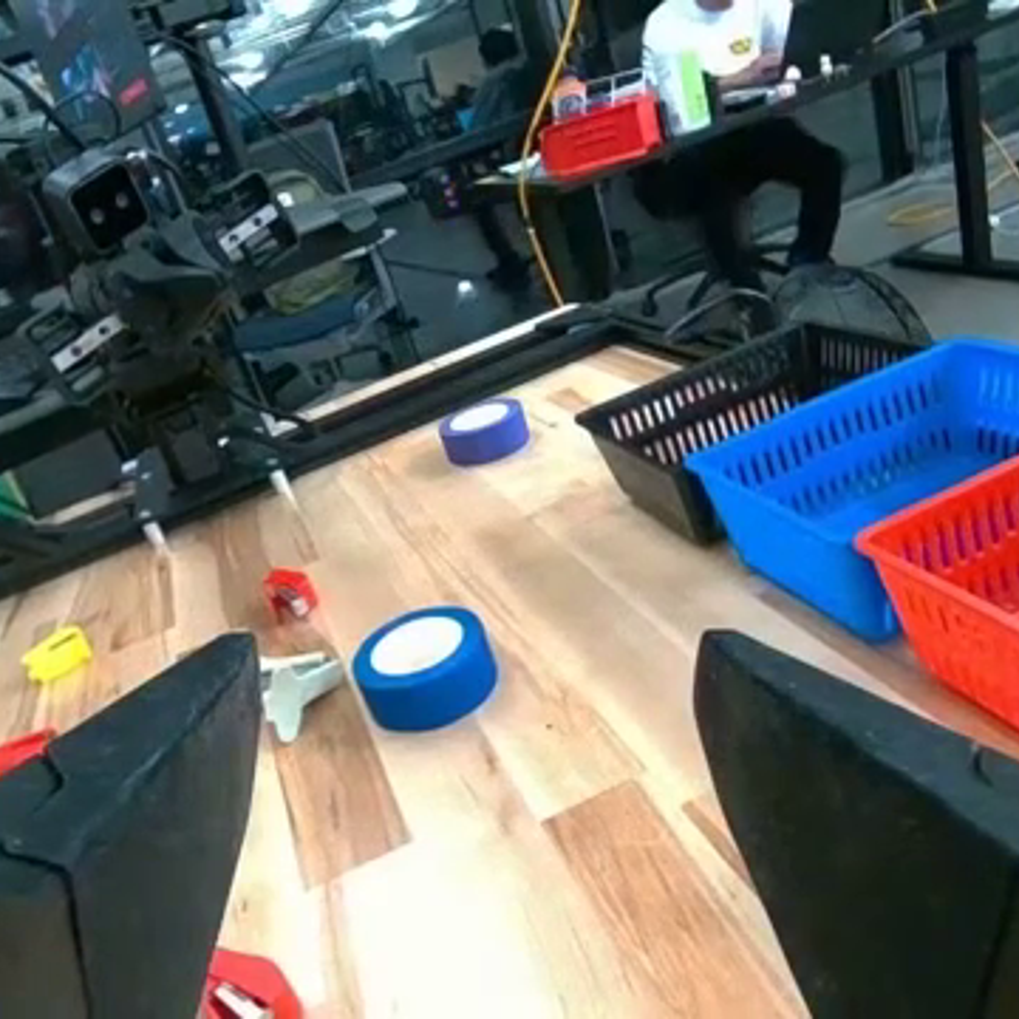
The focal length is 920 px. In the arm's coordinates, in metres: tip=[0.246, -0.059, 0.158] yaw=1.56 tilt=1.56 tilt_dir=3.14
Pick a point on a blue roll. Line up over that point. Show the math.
Blue roll: pixel (423, 666)
Going straight down, the gripper lands: below the image
Error right in the image ≈ -0.052 m
Error up in the image ≈ 0.248 m
Image right, in the arm's axes = (cos(yaw), sin(yaw)) = (cos(1.56), sin(1.56)) = (0.011, 1.000)
Image up, in the arm's axes = (-sin(yaw), cos(yaw)) = (-1.000, 0.011)
Move = error right × image right + error up × image up = -0.052 × (0.011, 1.000) + 0.248 × (-1.000, 0.011) = (-0.249, -0.049) m
New position = tip + move = (0.246, -0.059) + (-0.249, -0.049) = (-0.003, -0.108) m
Distance to move = √((-0.249)² + (-0.049)²) = 0.254 m
Lined up before moving (within 0.02 m)? 0.254 ≥ 0.02, so no
